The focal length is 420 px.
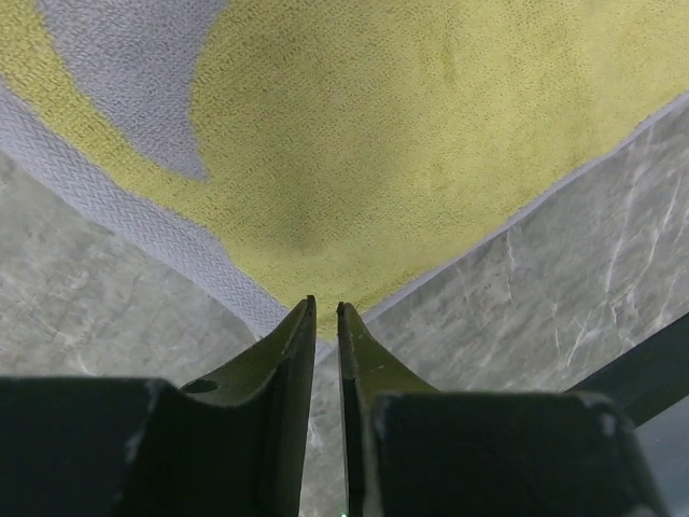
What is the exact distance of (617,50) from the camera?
16.9 centimetres

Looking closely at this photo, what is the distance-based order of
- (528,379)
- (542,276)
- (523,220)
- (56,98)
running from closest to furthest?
(56,98)
(523,220)
(542,276)
(528,379)

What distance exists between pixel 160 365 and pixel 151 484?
0.565ft

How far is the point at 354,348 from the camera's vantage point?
0.10 metres

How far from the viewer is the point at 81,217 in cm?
14.6

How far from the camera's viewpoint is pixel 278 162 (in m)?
0.15

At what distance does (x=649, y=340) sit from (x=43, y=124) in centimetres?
37.6

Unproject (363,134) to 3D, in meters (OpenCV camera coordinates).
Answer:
(0.008, -0.048, 0.159)

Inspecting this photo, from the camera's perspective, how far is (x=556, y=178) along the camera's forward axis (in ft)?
0.65

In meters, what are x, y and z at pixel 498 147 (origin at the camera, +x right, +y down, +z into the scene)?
(0.067, -0.049, 0.179)

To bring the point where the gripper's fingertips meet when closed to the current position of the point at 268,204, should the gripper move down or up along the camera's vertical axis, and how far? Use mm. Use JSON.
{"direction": "up", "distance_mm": 40}

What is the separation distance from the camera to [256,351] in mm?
96

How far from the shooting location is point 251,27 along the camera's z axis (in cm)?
13.0

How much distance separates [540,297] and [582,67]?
126 millimetres

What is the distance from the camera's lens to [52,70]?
0.12 meters

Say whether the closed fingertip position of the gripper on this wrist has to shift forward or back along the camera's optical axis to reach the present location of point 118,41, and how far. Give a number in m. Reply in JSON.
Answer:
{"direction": "back", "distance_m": 0.027}

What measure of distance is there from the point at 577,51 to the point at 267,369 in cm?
17.0

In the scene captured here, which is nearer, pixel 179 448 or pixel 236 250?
pixel 179 448

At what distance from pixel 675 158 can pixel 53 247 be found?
0.933 ft

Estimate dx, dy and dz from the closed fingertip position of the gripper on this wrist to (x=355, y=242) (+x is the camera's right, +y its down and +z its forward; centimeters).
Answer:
(1.2, -2.6, 3.6)

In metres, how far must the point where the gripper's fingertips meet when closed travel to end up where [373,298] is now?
0.06

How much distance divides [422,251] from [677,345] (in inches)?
10.12

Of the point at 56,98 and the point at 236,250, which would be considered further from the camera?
the point at 236,250

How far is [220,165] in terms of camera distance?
15.0 cm

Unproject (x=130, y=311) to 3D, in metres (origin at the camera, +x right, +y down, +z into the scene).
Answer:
(-0.087, 0.021, 0.173)

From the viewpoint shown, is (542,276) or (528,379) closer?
(542,276)

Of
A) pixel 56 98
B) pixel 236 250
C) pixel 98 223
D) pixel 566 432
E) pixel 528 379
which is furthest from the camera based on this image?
pixel 528 379
